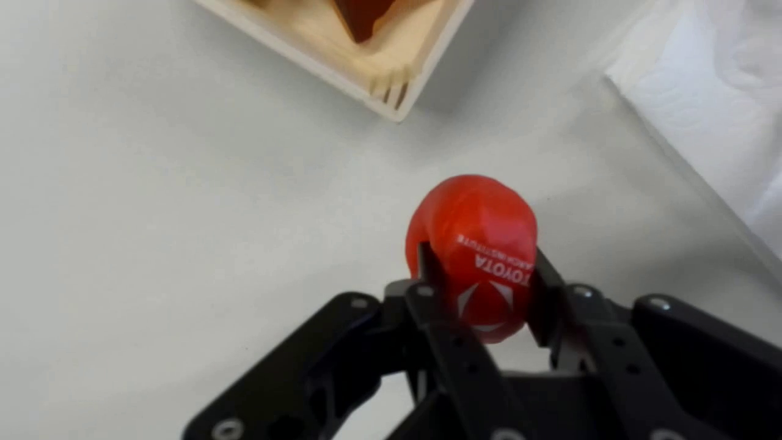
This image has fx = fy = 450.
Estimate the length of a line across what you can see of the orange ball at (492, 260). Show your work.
Real size ≈ 5.2 cm
Endpoints: (424, 197), (532, 297)
Apparent size = √((532 - 424)² + (297 - 197)²) = 147 px
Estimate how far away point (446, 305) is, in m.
0.121
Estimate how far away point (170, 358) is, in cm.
31.5
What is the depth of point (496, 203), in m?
0.147
